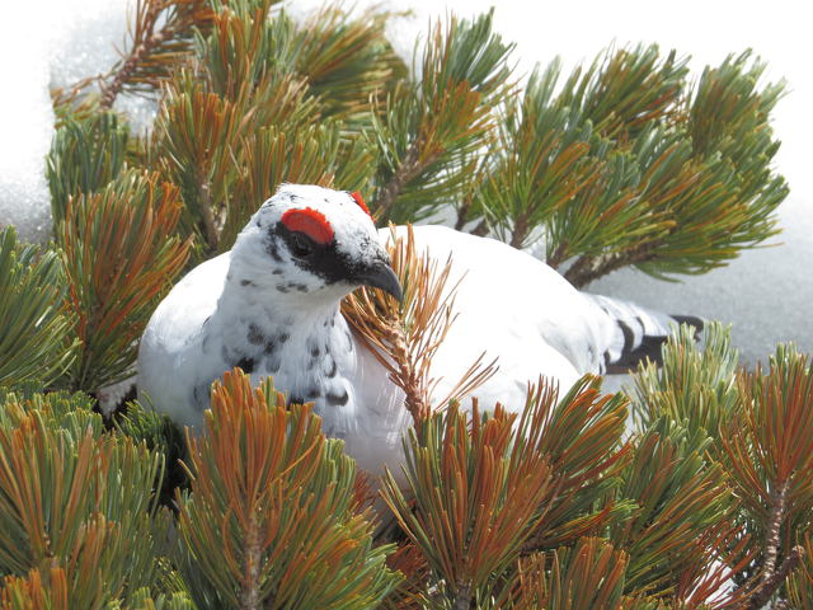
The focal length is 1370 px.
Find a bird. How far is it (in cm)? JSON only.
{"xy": [324, 348], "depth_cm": 66.4}
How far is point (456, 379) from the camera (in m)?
0.670
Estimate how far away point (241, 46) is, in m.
0.771
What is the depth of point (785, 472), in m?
0.585
